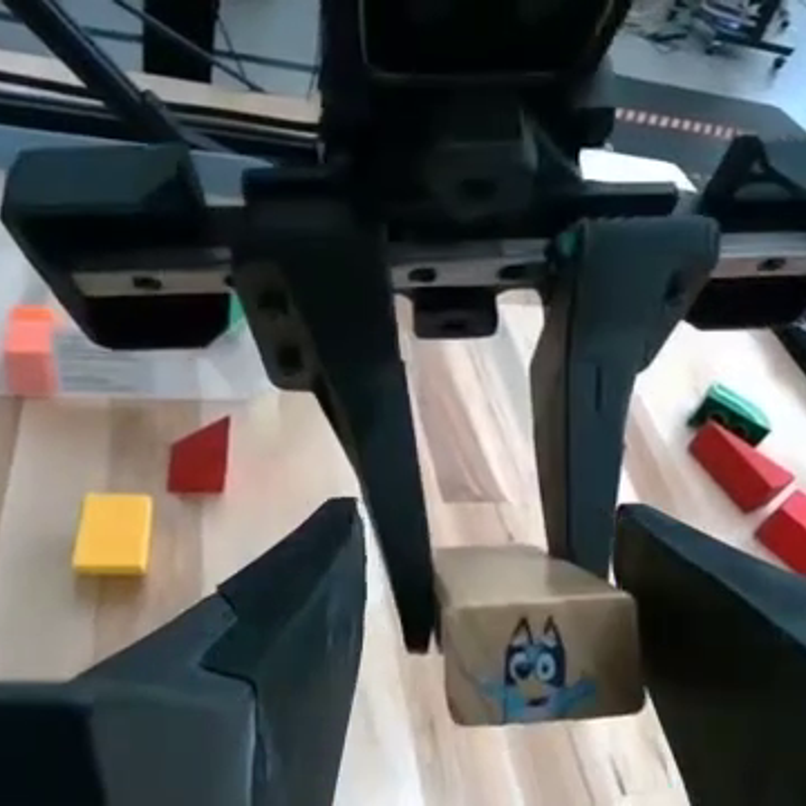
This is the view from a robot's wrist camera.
Question: Is the small red brick at (198,455) wider than 0.058 metres across? (yes/no)
Answer: no

Question: In the wrist camera's frame, what's the left/right, up/down and forward/back translation from the small red brick at (198,455) to the small yellow brick at (113,533)?
Answer: 0.024 metres left, 0.032 metres down, 0.046 metres back

